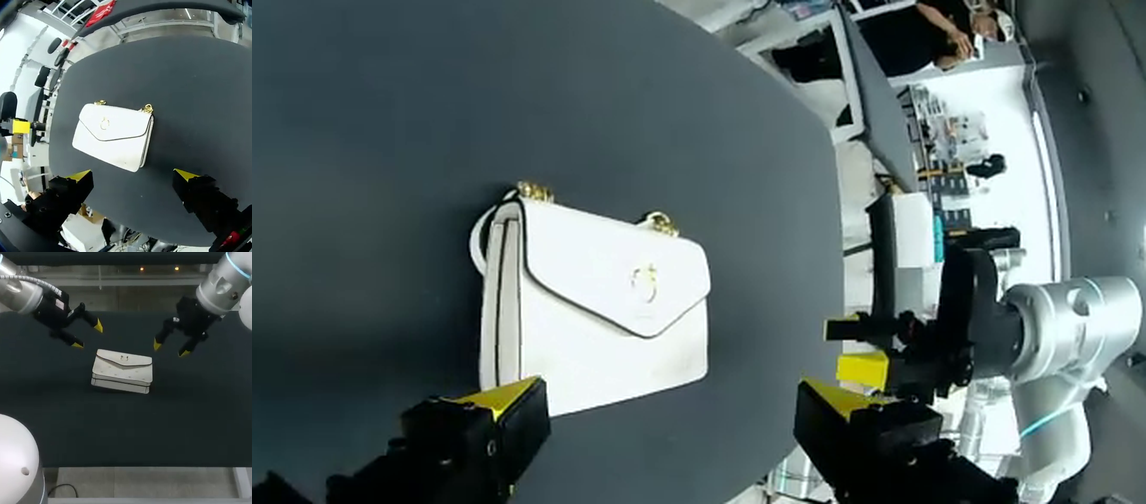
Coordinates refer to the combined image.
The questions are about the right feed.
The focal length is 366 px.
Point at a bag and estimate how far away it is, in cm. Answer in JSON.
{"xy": [587, 302], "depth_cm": 22.1}
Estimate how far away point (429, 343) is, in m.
0.214
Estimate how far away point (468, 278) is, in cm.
24.0
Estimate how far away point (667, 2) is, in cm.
152.1
